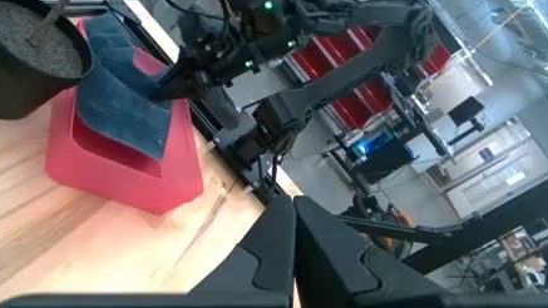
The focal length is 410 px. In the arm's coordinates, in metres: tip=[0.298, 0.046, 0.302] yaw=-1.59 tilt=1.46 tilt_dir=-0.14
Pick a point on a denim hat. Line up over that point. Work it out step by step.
Denim hat: at (123, 99)
Going straight down, the gripper lands: below the image
Gap right in the image: about -0.027 m
Gap up in the image: about 0.386 m
Image right, in the arm's axes = (cos(yaw), sin(yaw)) = (cos(-1.59), sin(-1.59)) = (-0.019, -1.000)
Image up, in the arm's axes = (-sin(yaw), cos(yaw)) = (1.000, -0.019)
Move = gap right * image right + gap up * image up = -0.027 * (-0.019, -1.000) + 0.386 * (1.000, -0.019) = (0.387, 0.020) m
Target = tip + move = (0.298, 0.046) + (0.387, 0.020) = (0.685, 0.066) m
Distance to move = sqrt(0.387^2 + 0.020^2) = 0.388 m
Lined up already (within 0.02 m)? 0.388 >= 0.02, so no
